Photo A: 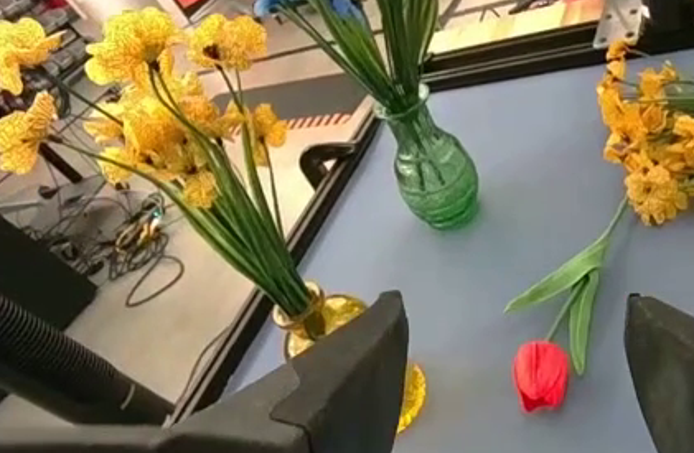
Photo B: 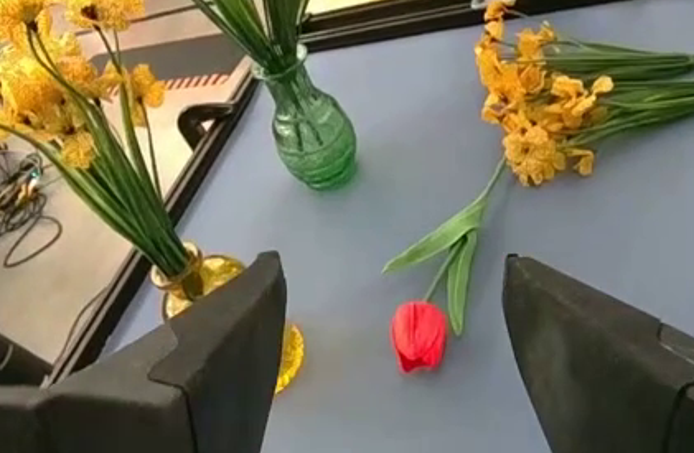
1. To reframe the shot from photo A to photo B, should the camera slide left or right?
Right
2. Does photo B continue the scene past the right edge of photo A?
Yes
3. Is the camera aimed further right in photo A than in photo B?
No
